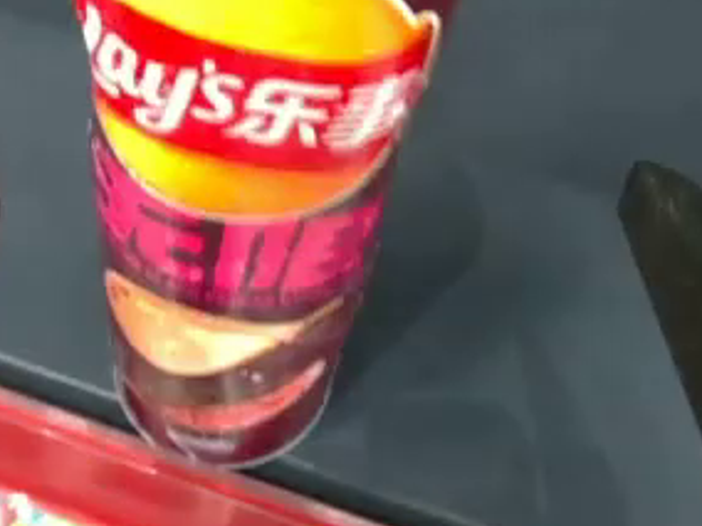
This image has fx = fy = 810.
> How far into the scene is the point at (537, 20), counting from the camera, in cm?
35.9 centimetres
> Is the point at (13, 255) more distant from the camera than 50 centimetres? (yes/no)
no
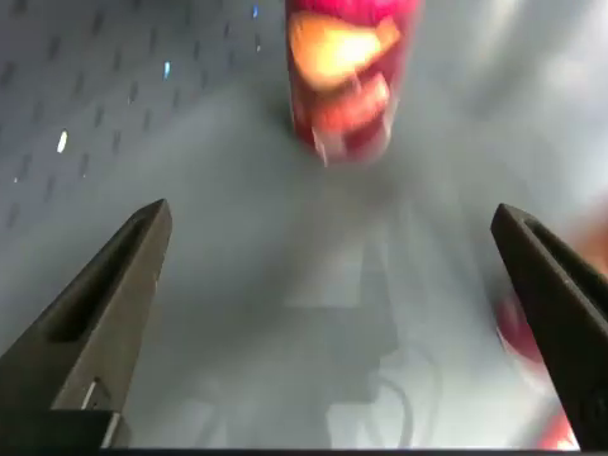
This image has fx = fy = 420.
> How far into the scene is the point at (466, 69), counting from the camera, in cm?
29.9 centimetres
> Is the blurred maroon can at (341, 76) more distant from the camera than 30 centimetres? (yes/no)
no
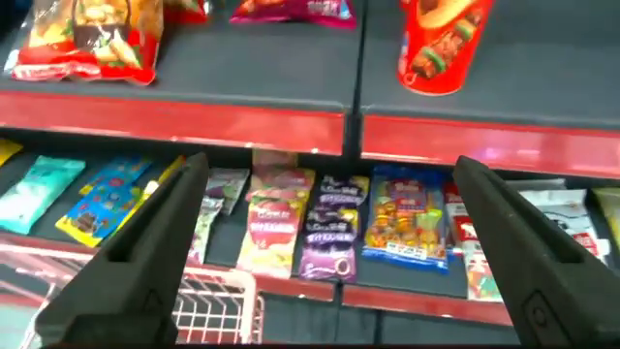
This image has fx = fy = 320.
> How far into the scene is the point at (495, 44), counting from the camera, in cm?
34.8 centimetres
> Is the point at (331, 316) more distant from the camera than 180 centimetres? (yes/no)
no
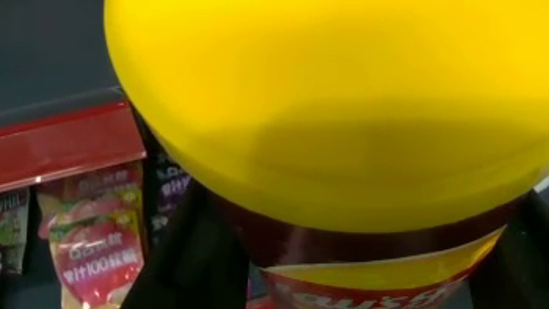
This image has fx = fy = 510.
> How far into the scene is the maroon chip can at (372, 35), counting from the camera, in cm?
5.8 centimetres
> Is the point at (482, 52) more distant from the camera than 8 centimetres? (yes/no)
no
